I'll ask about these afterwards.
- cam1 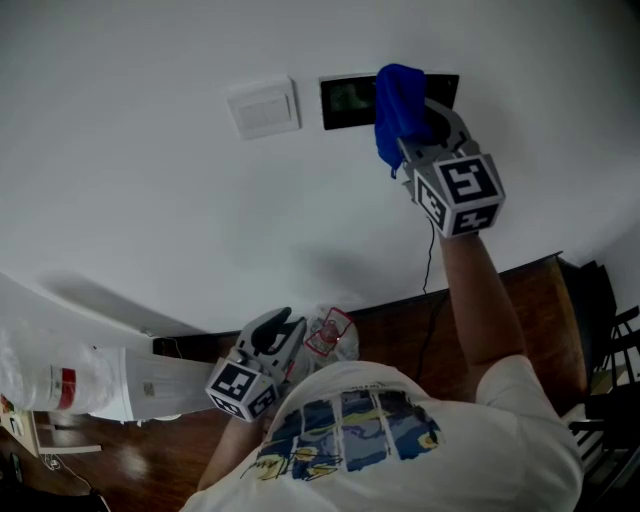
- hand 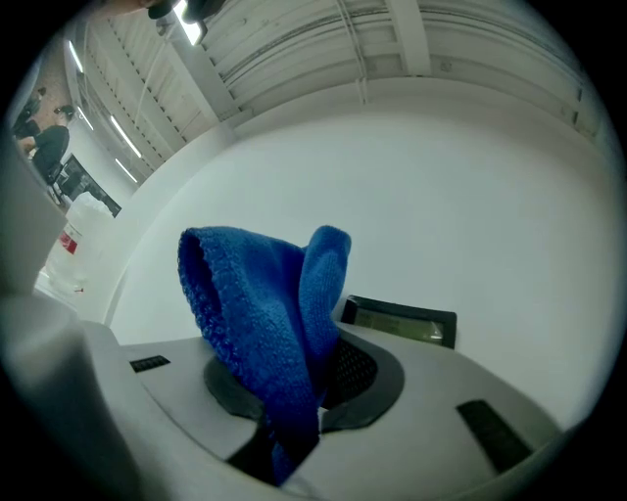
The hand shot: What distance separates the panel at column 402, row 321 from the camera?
10.1 cm.
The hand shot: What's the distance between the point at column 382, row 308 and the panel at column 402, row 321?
2.4 cm.
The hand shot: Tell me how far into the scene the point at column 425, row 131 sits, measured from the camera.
23.8 cm.
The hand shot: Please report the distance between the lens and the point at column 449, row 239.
10.8 cm.
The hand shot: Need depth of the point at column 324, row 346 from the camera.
7.4 cm.
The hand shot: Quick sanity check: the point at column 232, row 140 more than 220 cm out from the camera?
No.
